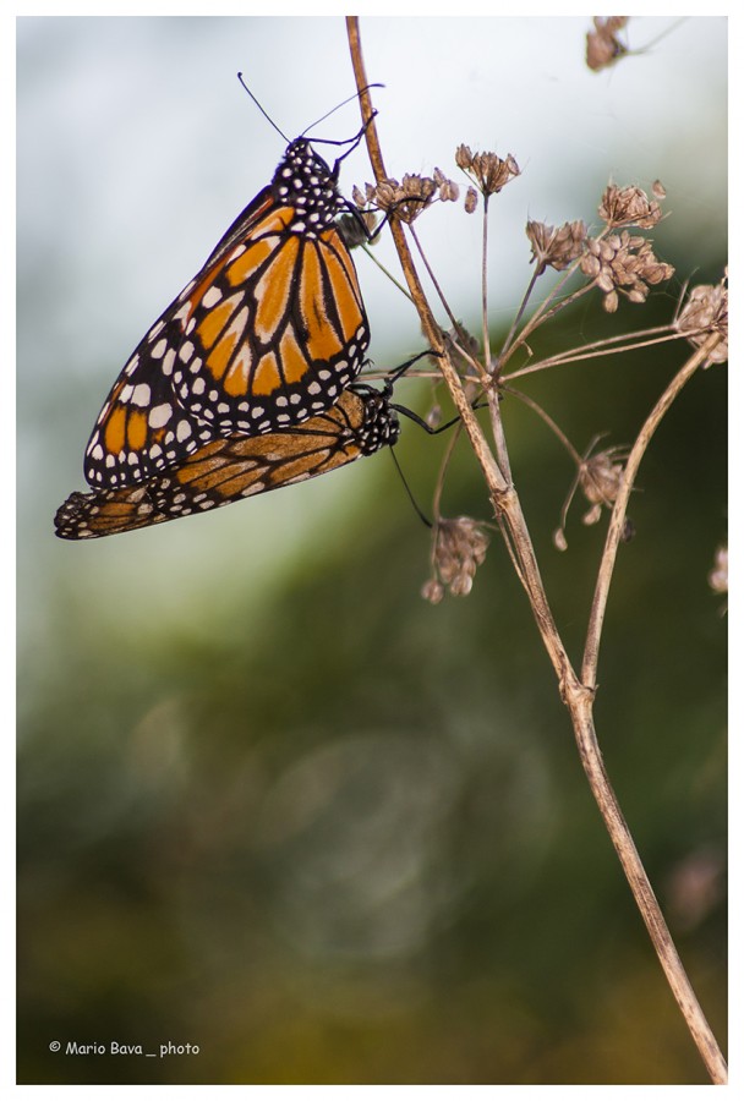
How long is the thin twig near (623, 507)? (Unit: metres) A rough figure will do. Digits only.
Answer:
0.05
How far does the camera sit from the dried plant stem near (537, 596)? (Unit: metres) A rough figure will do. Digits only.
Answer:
0.16
